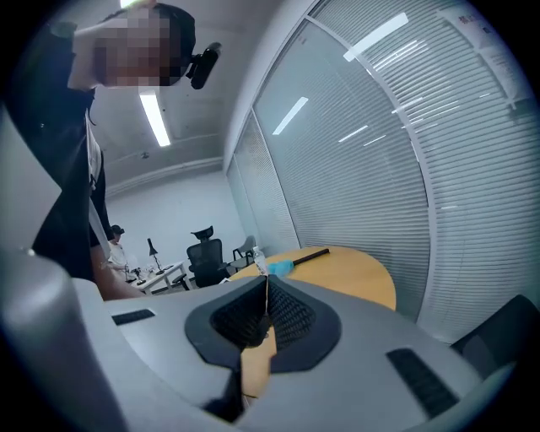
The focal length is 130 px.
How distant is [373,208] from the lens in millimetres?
585

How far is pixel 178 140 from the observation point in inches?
81.10

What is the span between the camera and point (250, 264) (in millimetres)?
1906

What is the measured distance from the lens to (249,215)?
7.969 feet

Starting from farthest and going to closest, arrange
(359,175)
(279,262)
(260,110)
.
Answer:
(260,110) > (279,262) > (359,175)

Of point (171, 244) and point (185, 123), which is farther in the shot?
point (171, 244)

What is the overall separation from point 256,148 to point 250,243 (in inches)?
59.34

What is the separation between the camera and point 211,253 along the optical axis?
160.5 centimetres

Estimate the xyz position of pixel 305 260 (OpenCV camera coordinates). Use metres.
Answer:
(0.238, 0.298, 0.801)

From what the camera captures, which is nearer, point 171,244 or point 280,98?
point 280,98

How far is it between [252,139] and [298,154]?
0.830 meters

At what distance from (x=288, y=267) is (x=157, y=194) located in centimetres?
351.9

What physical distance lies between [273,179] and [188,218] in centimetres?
251.8

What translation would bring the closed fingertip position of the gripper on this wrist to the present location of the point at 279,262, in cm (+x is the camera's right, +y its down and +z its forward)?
(7.4, 24.5, 66.3)

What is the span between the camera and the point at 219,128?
8.153 ft

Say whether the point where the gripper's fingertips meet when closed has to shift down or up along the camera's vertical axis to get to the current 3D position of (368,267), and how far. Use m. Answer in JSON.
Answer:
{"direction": "down", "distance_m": 0.199}

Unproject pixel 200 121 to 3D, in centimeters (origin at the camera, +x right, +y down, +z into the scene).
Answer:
(-153.4, -210.9, 227.1)

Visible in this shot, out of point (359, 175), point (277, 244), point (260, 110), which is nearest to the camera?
point (359, 175)

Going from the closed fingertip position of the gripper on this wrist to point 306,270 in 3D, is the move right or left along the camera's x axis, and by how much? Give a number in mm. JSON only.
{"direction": "right", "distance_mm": 227}

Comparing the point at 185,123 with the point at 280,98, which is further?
the point at 185,123

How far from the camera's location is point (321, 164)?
79.8 centimetres

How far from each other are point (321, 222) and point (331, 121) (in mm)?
710

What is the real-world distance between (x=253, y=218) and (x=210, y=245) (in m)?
0.892

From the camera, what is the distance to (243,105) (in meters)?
1.347

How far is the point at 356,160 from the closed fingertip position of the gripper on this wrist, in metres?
0.766

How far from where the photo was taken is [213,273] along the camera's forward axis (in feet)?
5.014

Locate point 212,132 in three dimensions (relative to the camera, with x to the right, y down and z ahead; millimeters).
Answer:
(-1442, -2116, 2752)
